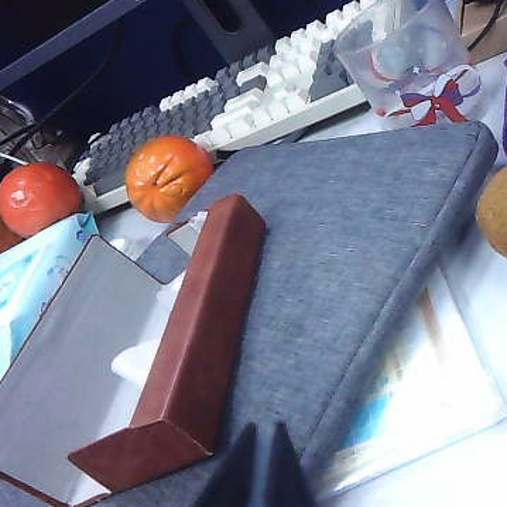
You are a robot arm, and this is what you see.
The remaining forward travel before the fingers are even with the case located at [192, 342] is 5.9 inches.
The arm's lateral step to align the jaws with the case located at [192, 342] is 2.1 inches to the left.
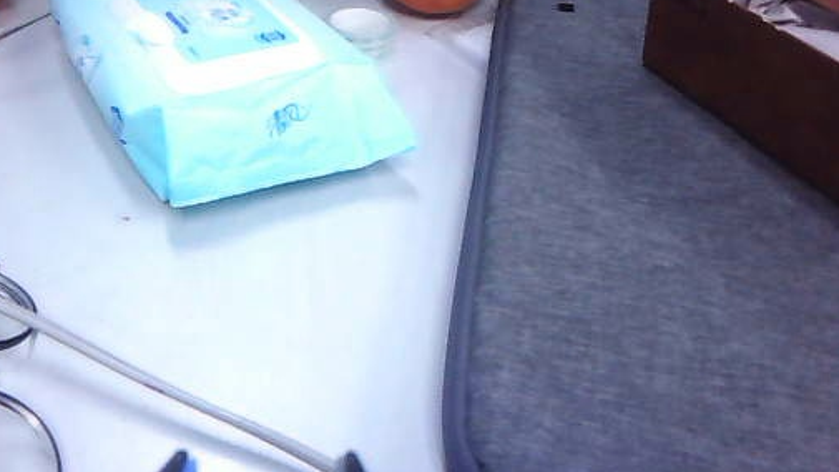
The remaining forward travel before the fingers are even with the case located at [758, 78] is 9.6 inches.
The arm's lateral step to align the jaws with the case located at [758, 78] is 7.4 inches to the right.
